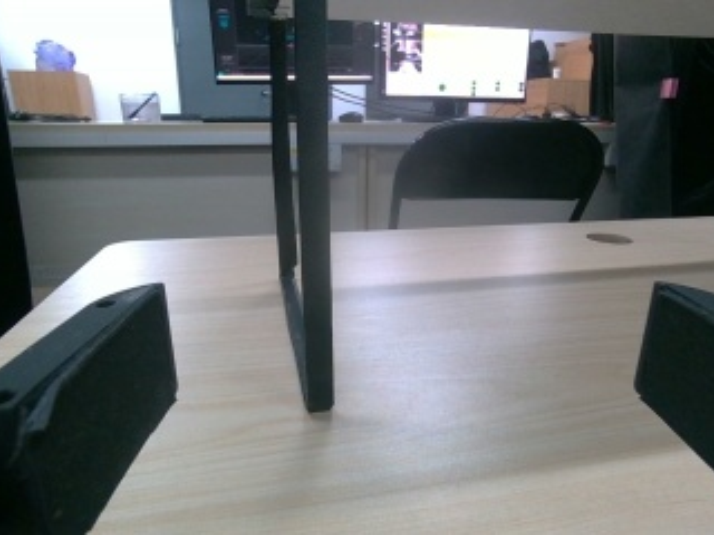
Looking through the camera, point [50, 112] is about 383.8cm away.
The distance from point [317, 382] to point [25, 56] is 491.6cm.
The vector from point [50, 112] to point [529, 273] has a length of 446.5cm.
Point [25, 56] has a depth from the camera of 393.2cm.
